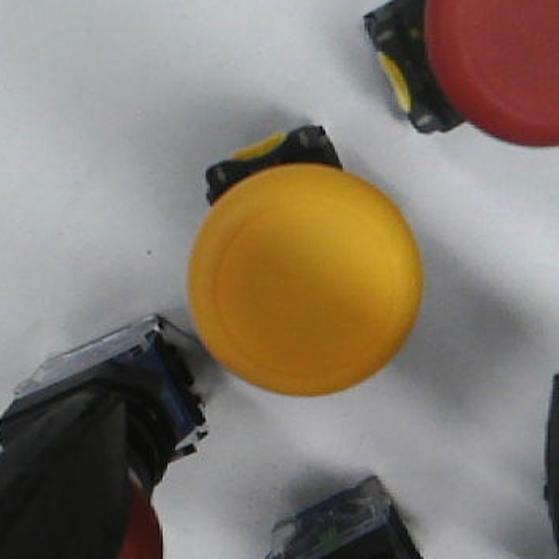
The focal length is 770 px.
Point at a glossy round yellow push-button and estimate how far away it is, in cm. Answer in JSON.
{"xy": [305, 273], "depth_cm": 12.4}
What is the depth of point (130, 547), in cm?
13.2
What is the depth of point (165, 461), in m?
0.172
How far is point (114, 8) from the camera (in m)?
0.183
